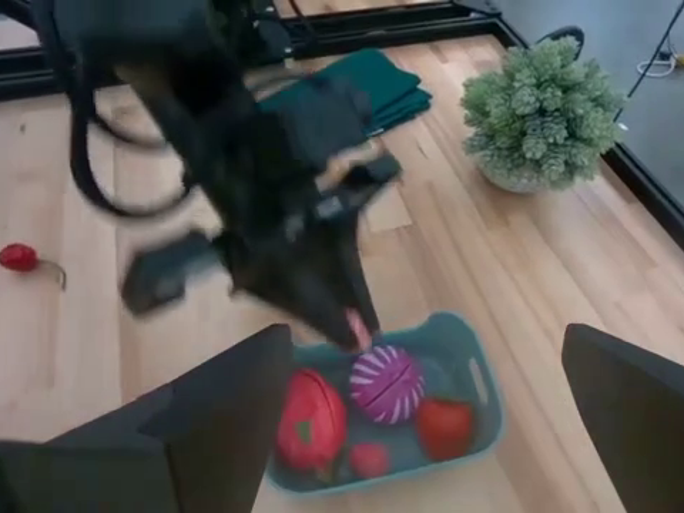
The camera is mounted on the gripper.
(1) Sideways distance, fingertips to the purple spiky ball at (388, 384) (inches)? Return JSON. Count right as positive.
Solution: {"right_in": -0.5}
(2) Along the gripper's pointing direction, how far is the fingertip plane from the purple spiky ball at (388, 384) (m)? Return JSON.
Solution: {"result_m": 0.171}
